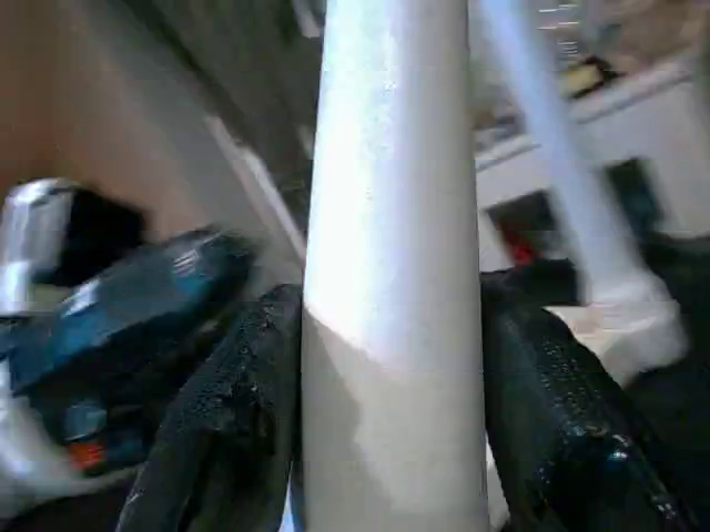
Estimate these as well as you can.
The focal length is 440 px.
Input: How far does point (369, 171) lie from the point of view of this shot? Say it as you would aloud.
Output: Nine centimetres.
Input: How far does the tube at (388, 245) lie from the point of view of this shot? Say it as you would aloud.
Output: Nine centimetres.
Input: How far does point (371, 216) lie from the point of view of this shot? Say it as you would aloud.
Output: Nine centimetres.
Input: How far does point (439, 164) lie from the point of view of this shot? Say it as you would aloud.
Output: Nine centimetres.
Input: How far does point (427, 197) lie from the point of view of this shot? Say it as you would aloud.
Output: Nine centimetres.
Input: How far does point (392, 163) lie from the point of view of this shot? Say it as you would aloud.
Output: Nine centimetres.
